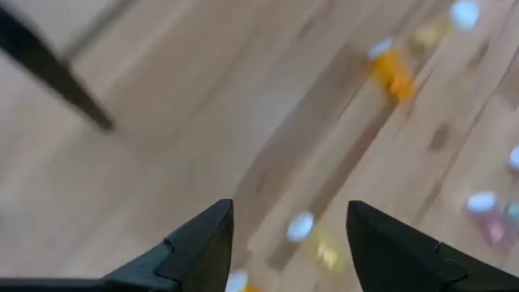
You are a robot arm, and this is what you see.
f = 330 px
Find the distance between the orange bottle at [389, 69] and the camera.
around 33.9 cm
Question for the scene: gripper goes 10 cm ahead in its facing direction — is the white cap at [464, 9] still beyond it?
yes
Estimate the distance from the fingertips to the paler yellow bottle at [306, 232].
around 21.3 cm
How far should you strafe to line up with the white cap at [464, 9]?
17.7 cm right
How far should the hand move laterally to line up with the orange bottle at [389, 69]?
11.7 cm right
